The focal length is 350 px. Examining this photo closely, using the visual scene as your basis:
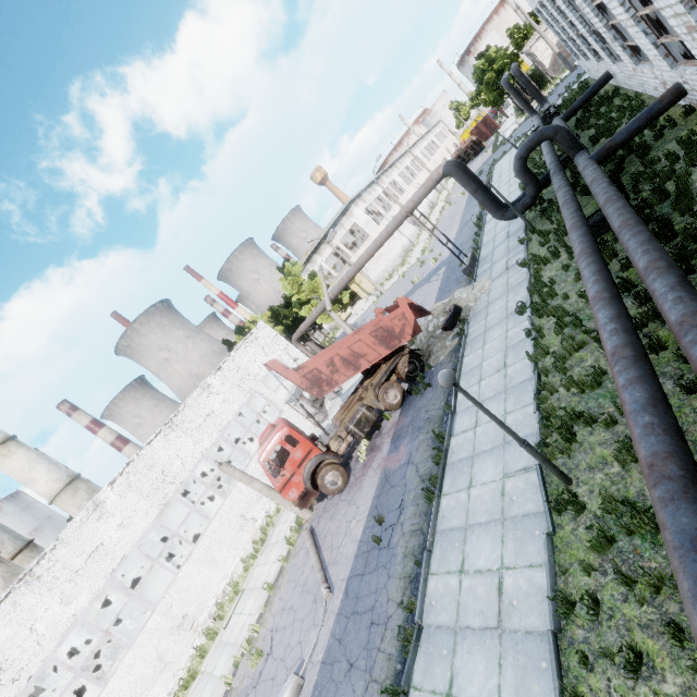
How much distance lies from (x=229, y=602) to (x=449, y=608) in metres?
13.5

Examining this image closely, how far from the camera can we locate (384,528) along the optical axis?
10516 mm

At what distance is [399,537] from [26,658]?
49.0 feet

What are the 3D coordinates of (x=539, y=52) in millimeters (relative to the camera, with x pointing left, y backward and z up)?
(-22914, -41781, 35449)

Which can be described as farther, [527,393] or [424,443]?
[424,443]

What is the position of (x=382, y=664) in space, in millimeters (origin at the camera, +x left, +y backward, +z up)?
(-735, -7465, -6777)

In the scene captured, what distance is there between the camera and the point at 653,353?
696cm

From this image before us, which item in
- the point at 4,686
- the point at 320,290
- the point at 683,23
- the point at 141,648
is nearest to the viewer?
the point at 683,23

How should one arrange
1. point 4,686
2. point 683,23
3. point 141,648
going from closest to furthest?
point 683,23
point 4,686
point 141,648

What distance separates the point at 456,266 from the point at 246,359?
621 inches

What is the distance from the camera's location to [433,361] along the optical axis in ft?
52.0

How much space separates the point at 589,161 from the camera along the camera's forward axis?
13305 millimetres

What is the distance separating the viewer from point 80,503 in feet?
98.9

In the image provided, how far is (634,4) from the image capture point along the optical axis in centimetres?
1072

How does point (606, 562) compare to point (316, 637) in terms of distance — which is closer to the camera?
point (606, 562)

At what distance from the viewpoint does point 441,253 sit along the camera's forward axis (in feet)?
98.5

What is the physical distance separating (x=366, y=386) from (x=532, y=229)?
35.0 ft

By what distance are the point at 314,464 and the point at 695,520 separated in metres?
11.9

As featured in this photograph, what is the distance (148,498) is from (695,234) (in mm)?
22613

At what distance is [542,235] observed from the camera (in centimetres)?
1524

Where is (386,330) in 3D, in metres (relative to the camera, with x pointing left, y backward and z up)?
(-1.65, -15.30, 0.79)

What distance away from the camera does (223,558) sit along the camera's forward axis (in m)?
17.8

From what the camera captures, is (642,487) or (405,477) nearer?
(642,487)
